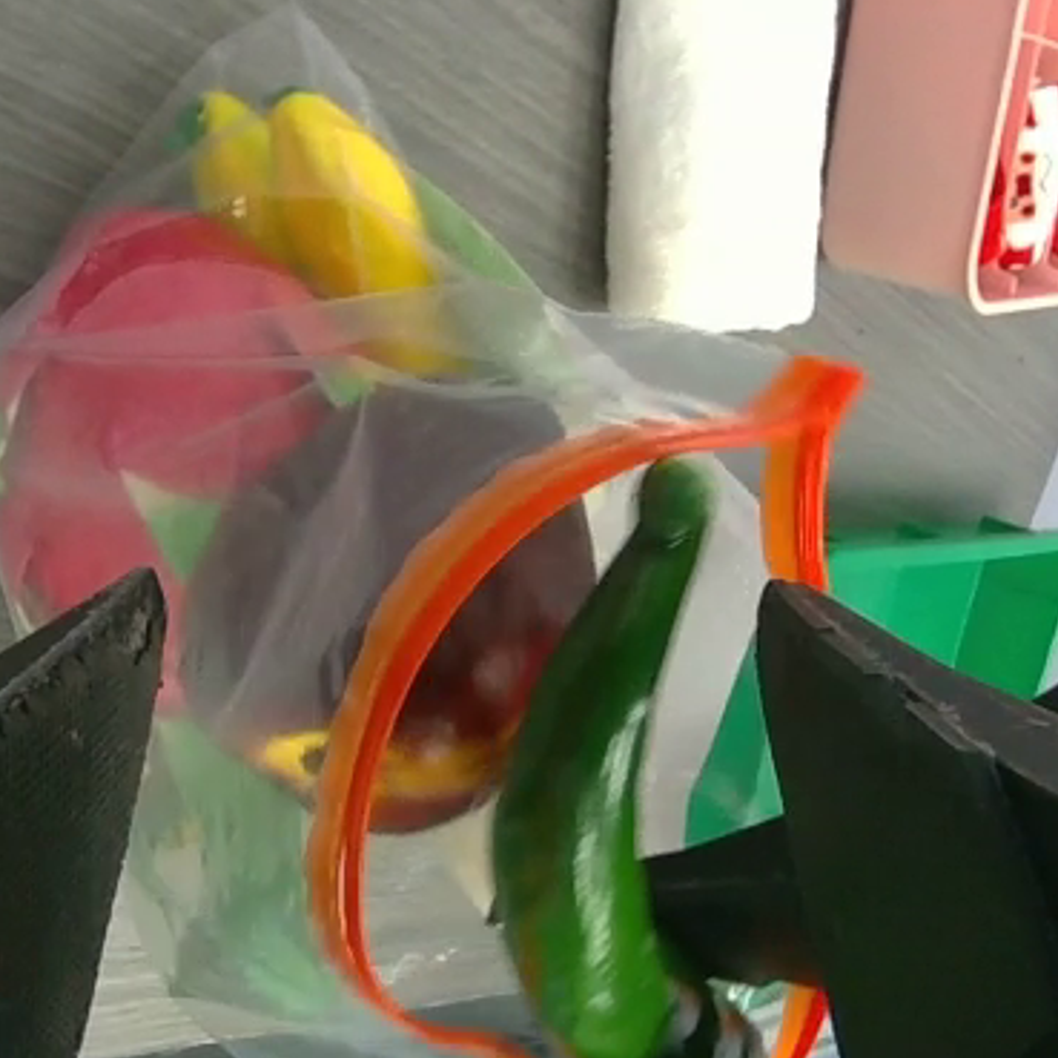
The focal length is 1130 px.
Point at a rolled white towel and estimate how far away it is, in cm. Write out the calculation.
Pixel: (735, 47)
Opposite edges: (615, 42), (831, 64)
Span in pixels = √((831 - 615)² + (64 - 42)²) = 217 px
Real span ≈ 7.8 cm
Distance = focal length · real span / span in pixels = 1130 · 7.8 / 217 = 40.6 cm
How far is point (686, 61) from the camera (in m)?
0.38
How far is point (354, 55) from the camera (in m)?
0.34
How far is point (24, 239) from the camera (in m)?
0.28
